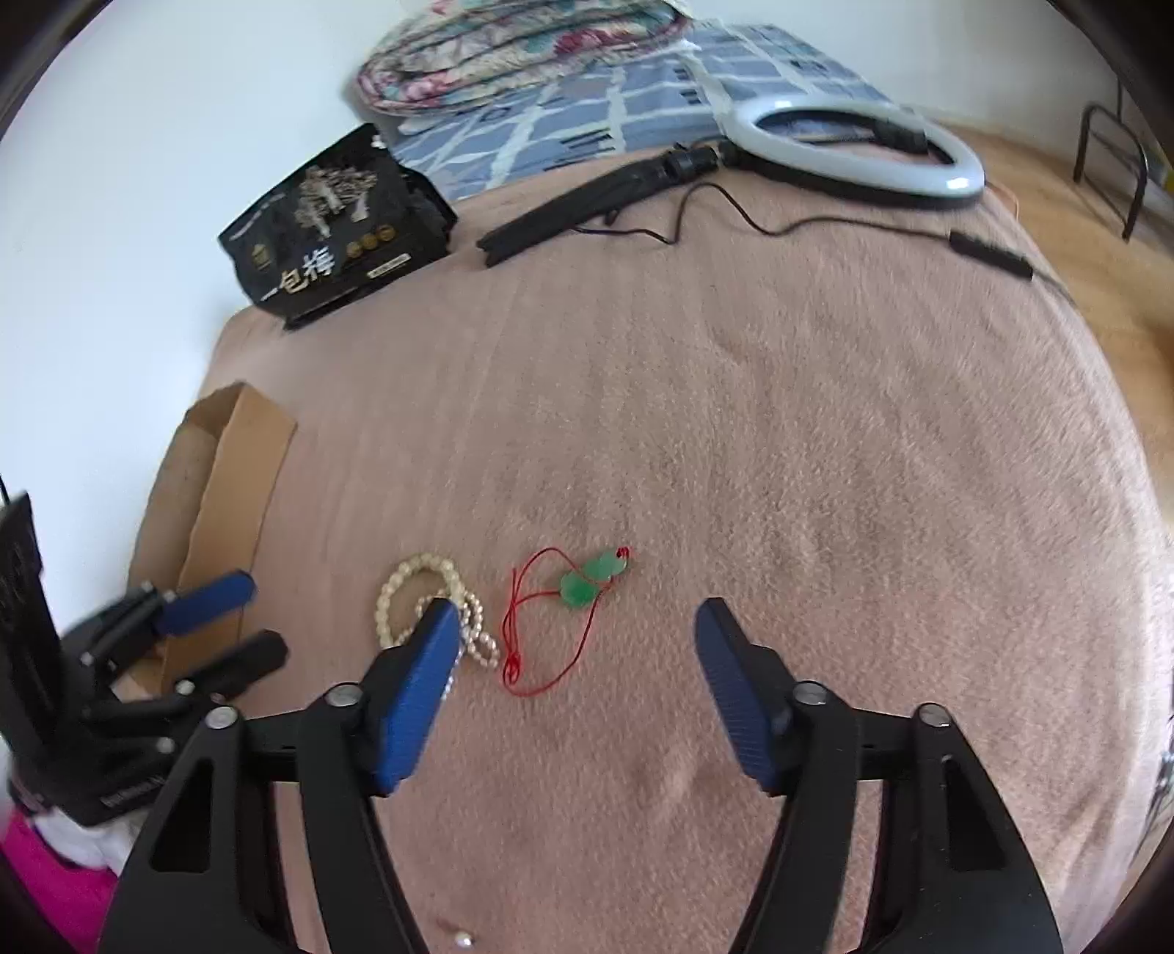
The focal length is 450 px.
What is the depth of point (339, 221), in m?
0.316
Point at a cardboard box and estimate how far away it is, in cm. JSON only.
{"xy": [221, 461], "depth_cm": 24.9}
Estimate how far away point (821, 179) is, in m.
0.235
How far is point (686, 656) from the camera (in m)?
0.161
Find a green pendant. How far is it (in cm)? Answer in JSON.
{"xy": [577, 591], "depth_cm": 18.6}
